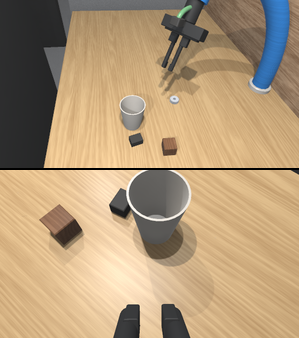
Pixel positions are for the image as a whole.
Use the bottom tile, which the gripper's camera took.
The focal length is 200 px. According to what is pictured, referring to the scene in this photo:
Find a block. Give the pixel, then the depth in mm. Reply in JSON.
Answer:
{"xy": [61, 224], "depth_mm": 306}

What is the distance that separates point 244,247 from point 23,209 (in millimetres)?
385

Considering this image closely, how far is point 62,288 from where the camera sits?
0.31 m

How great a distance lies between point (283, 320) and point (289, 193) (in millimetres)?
230

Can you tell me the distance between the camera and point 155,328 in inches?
11.52

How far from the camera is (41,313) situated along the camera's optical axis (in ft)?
0.98

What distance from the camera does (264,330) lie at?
0.961 feet

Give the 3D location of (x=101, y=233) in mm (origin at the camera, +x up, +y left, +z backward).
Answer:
(35, 81, -344)

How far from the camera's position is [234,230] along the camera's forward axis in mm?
348

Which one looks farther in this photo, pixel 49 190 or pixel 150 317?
pixel 49 190

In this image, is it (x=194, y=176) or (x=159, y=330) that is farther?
(x=194, y=176)

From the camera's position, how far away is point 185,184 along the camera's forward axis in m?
0.26

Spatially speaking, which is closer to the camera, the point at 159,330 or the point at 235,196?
the point at 159,330

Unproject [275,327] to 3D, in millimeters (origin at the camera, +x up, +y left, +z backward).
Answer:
(-106, -182, -294)

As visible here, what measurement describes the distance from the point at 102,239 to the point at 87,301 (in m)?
0.10

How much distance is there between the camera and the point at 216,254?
0.33 m

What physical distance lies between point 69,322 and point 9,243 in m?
0.17

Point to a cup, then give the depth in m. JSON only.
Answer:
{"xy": [158, 203], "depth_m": 0.326}

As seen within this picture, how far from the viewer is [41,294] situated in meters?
0.31
